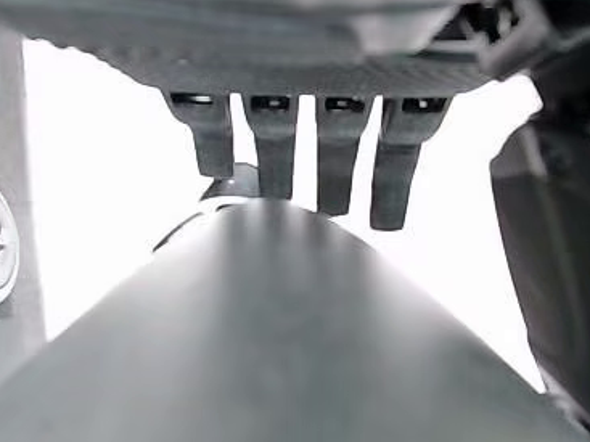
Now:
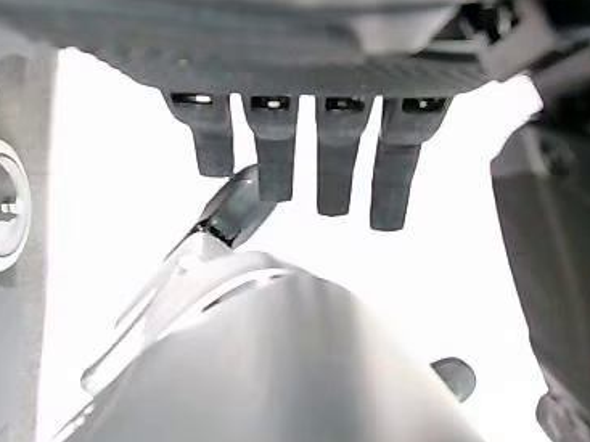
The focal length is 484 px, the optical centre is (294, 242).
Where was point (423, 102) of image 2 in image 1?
on the gripper
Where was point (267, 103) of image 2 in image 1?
on the gripper
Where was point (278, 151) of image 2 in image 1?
on the gripper
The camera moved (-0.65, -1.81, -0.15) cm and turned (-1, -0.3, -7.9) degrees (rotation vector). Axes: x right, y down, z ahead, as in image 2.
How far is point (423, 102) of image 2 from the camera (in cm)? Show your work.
In image 1: it moves with the camera, so can't triangulate
Estimated depth ≈ 12.5 cm
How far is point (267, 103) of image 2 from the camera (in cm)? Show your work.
In image 1: it moves with the camera, so can't triangulate
Estimated depth ≈ 14.1 cm
